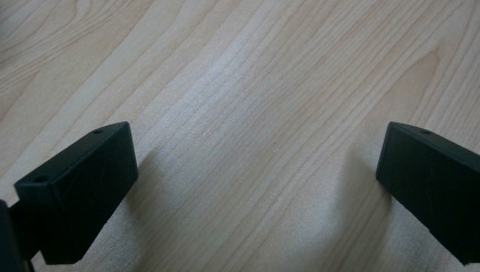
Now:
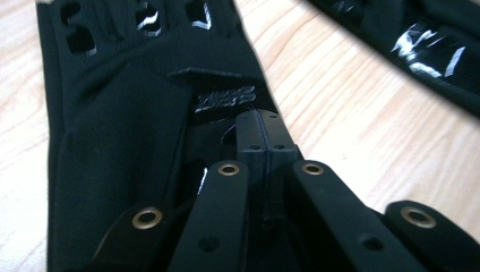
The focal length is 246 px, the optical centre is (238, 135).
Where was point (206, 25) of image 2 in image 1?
out of view
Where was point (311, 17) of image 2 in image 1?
out of view
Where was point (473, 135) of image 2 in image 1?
out of view
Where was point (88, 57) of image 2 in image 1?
out of view
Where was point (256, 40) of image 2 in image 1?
out of view
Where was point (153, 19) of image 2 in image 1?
out of view
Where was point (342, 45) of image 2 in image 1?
out of view
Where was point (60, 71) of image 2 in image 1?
out of view
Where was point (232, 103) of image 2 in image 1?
out of view
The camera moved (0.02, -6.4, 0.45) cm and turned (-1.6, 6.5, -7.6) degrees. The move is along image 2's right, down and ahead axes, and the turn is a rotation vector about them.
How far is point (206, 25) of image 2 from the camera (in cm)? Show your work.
Match in image 1: out of view, so can't triangulate
Estimated depth ≈ 13.1 cm
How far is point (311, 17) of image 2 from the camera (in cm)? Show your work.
Match in image 1: out of view, so can't triangulate
Estimated depth ≈ 16.5 cm
